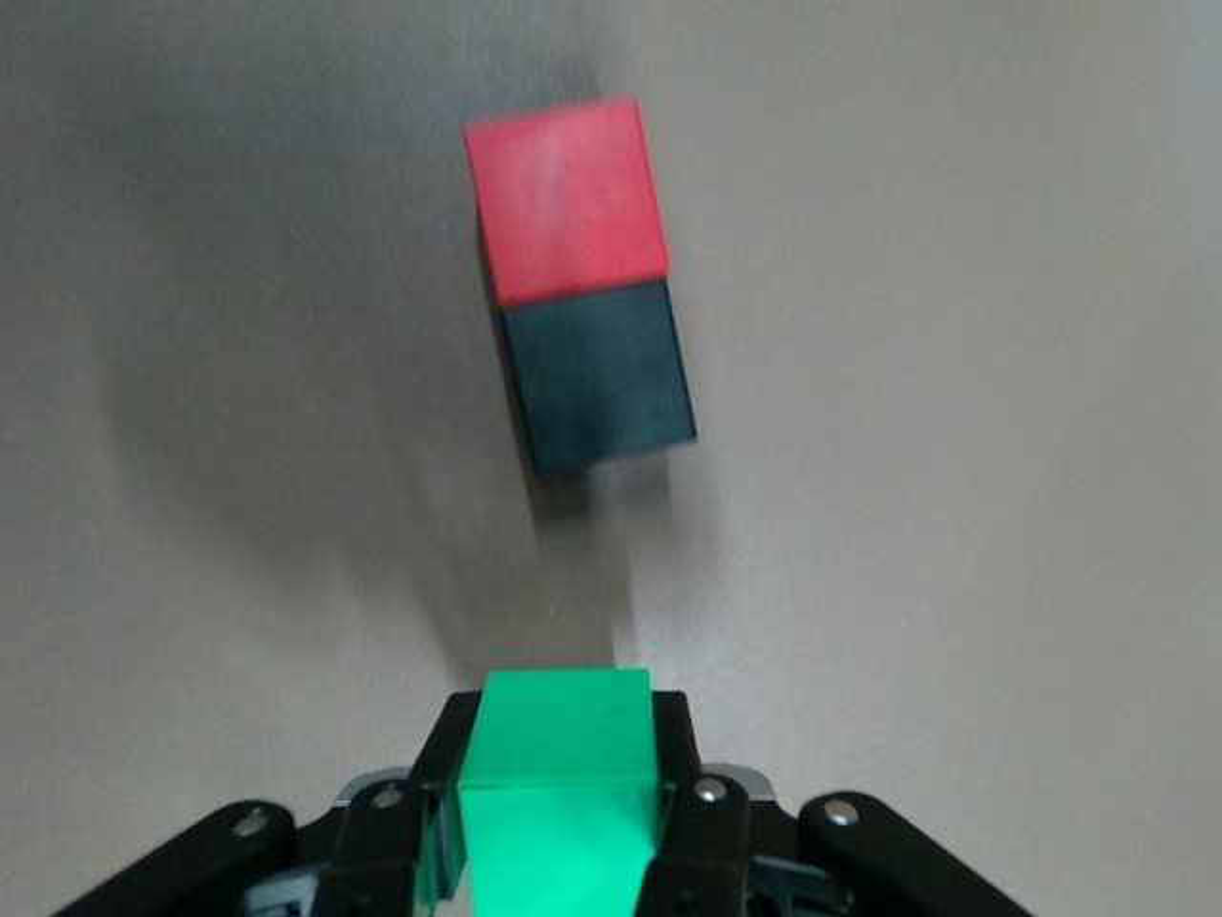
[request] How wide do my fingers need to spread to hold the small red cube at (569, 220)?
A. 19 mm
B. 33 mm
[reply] B.
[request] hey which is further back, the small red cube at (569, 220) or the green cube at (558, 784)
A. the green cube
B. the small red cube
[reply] B.
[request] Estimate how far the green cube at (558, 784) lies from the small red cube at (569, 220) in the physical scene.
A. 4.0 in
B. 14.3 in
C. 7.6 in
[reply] A.
